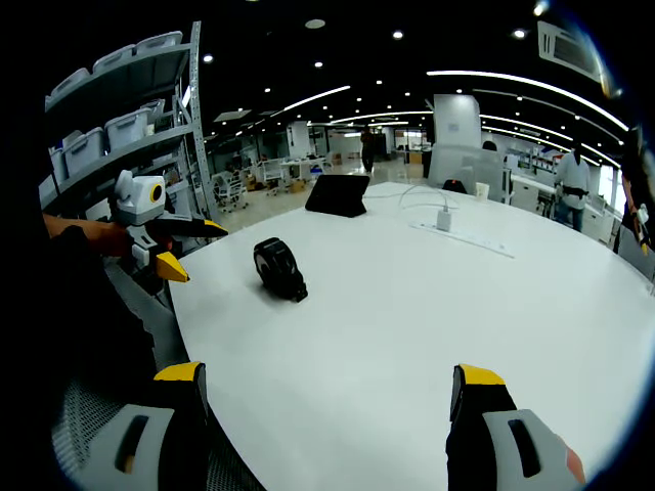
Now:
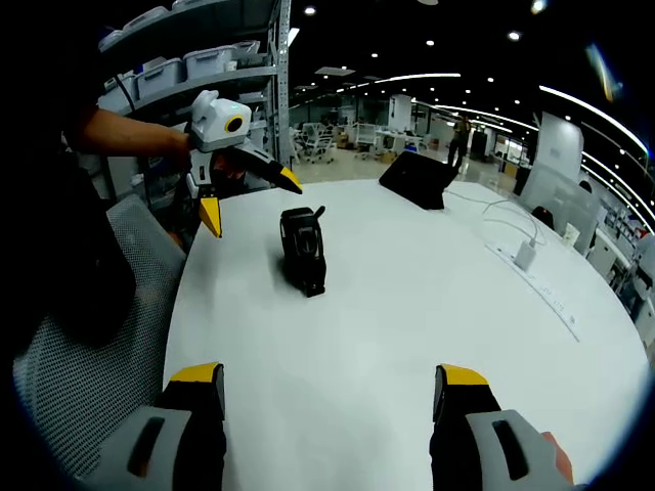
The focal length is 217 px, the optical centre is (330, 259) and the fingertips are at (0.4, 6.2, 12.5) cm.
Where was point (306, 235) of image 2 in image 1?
[283, 255]
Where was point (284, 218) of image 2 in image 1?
[258, 250]
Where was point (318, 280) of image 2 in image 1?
[300, 287]
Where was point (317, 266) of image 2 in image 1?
[296, 278]
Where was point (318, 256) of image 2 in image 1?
[294, 270]
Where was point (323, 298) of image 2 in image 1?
[309, 298]
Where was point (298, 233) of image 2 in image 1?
[276, 255]
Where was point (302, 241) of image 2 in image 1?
[282, 260]
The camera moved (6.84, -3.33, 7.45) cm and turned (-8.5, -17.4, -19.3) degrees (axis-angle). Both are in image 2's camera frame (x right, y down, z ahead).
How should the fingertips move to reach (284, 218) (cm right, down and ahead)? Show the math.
Same point in image 1: (258, 250)
Lens distortion: small
Without the rotation = (258, 250) rotated by (8.5, 17.4, 19.3) degrees = (337, 207)
Shift in x = 337 - 284 = 53 px
Pixels from centre = 337 - 330 = 7 px
Depth = (focal length * move right - pixels from centre * move ahead) / shift = (217 * 6.84 - 7 * 7.45) / 53 = (1484.28 - 52.15) / 53 = 1432.13 / 53 = 27.0 cm
Right of the camera ≈ -5.9 cm
Down from the camera ≈ -5.3 cm
Offset = (right, down, depth) - fingertips = (-5.9, -5.3, 27.0) - (0.4, 6.2, 12.5) = (-6.3, -11.5, 14.5) cm
Between the fingers? no
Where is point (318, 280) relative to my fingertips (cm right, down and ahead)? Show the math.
Same point in image 1: (300, 287)
Lens distortion: small
Without the rotation = (300, 287) rotated by (8.5, 17.4, 19.3) degrees = (363, 255)
Shift in x = 363 - 318 = 45 px
Pixels from centre = 363 - 330 = 33 px
Depth = (focal length * move right - pixels from centre * move ahead) / shift = (217 * 6.84 - 33 * 7.45) / 45 = (1484.28 - 245.85) / 45 = 1238.43 / 45 = 27.5 cm
Right of the camera = (x - centre x) * depth / focal length = (318 - 330) * 27.5 / 217 = -1.5 cm
Down from the camera = (y - centre y) * depth / focal length = (280 - 259) * 27.5 / 217 = 2.7 cm
Offset = (right, down, depth) - fingertips = (-1.5, 2.7, 27.5) - (0.4, 6.2, 12.5) = (-1.9, -3.5, 15.0) cm
Between the fingers? no
